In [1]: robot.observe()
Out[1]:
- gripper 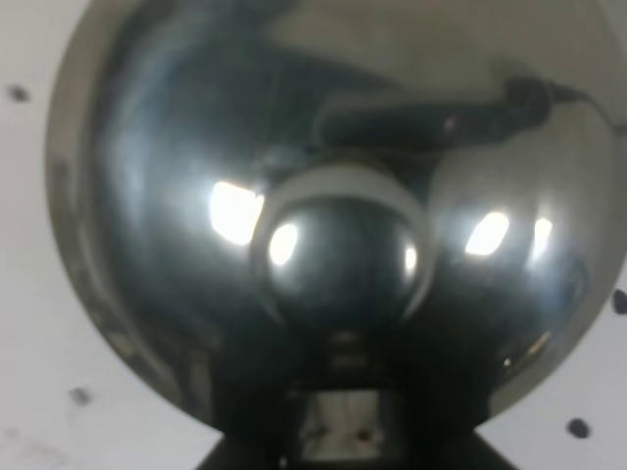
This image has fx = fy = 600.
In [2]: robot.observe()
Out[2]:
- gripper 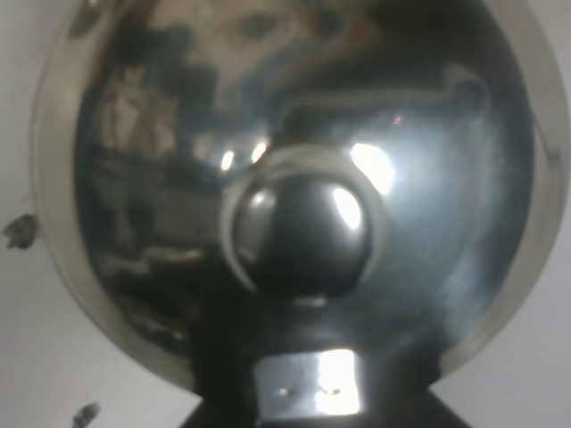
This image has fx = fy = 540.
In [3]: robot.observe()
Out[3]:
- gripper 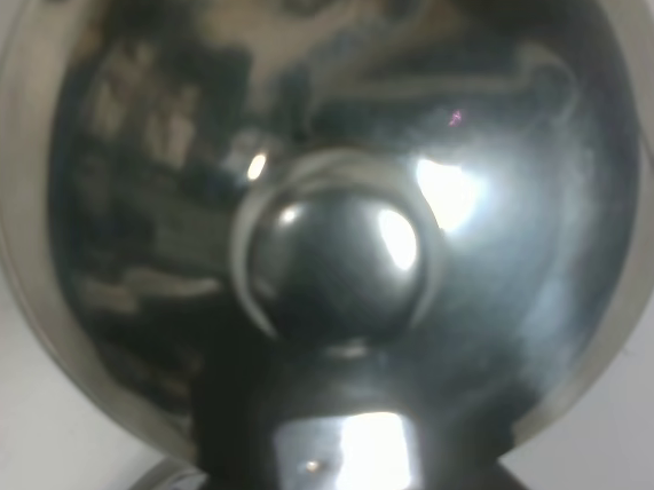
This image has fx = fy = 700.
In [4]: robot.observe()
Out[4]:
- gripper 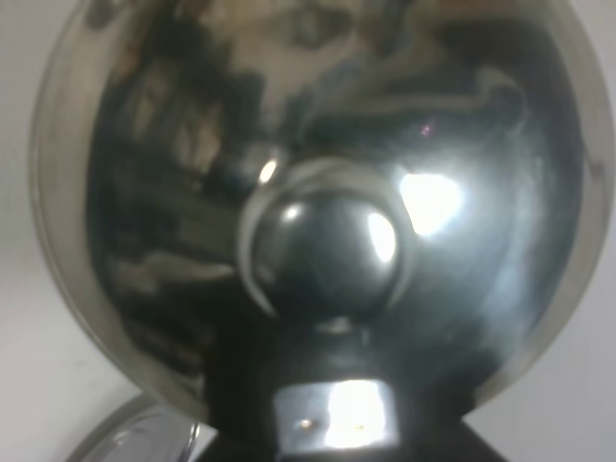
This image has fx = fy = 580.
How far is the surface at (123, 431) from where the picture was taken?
25.7 centimeters
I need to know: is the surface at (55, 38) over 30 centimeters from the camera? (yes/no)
no
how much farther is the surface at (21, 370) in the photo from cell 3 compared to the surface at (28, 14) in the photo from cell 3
4.6 centimeters
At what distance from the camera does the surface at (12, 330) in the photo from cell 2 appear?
16.9 centimeters
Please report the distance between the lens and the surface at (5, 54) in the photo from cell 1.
32.0 centimeters
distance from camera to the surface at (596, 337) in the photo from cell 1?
27.9 centimeters
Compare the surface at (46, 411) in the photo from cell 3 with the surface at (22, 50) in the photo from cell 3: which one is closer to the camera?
the surface at (22, 50) in the photo from cell 3
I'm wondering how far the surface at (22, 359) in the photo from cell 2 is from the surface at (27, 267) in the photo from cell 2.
3.4 centimeters
